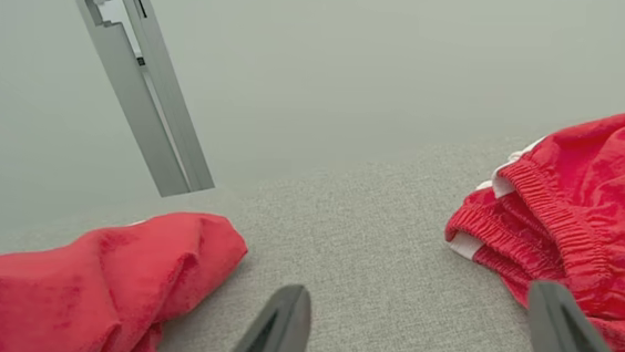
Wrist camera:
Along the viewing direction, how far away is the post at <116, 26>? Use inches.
Approximately 28.0 in.
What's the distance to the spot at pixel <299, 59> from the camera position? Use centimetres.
Approximately 72.6 cm.
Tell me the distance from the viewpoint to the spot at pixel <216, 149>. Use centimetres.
Approximately 77.5 cm.
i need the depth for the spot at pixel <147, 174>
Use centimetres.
Approximately 78.5 cm.
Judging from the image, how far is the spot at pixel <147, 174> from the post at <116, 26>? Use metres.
Approximately 0.189 m.
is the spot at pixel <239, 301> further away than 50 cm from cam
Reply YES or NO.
NO.
